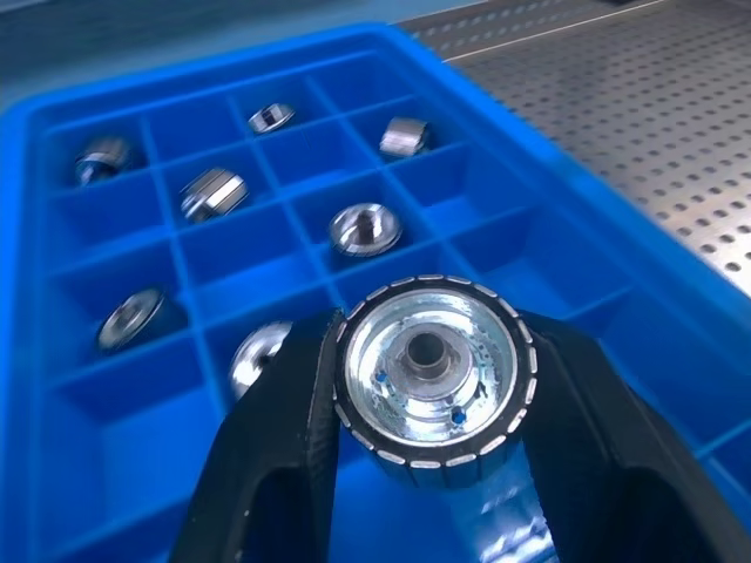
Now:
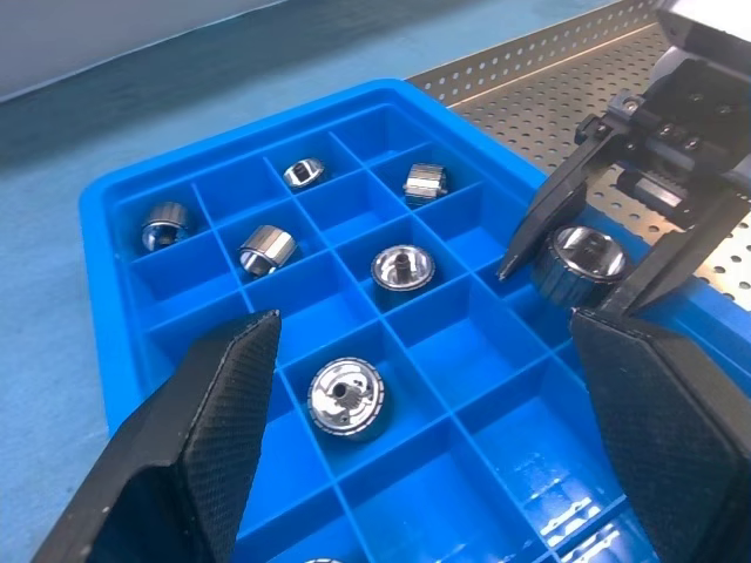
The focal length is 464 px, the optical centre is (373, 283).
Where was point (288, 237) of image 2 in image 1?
[237, 184]
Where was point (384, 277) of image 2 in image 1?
[343, 238]
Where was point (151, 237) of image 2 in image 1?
[86, 172]
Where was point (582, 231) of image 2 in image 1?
moved
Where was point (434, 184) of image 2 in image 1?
[414, 140]
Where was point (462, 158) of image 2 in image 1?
[449, 113]
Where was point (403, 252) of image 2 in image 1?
[367, 211]
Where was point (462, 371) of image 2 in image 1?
hidden
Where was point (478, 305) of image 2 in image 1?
hidden
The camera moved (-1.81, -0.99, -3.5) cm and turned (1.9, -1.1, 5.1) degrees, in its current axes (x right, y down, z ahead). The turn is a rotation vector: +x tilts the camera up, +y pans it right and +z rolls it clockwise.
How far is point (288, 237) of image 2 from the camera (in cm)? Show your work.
Match in image 1: (237, 184)
Lens distortion: small
With the camera's turn undone = (237, 184) rotated by (-1.9, 1.1, -5.1) degrees = (240, 212)
Disparity in x = 240 - 288 = -48 px
Pixels from centre = 240 - 373 = -133 px
Depth = (focal length * move right - pixels from centre * move ahead) / disparity = (464 * (-1.81) - (-133) * (-3.5)) / (-48) = (-839.84 - 465.5) / (-48) = -1305.34 / (-48) = 27.2 cm
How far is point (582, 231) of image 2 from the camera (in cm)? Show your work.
Match in image 1: it moved, so can't triangulate
Estimated depth: about 20.0 cm
